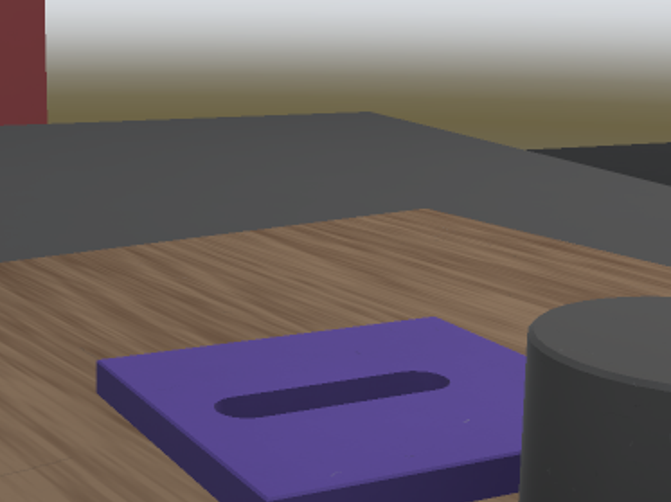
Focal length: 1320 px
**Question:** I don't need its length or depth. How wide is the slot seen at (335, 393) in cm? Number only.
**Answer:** 1.4

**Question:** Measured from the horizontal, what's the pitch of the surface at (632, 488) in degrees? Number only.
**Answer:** 90

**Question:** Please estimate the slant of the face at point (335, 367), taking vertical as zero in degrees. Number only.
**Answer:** 90

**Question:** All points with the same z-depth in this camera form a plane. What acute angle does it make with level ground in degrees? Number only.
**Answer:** 77

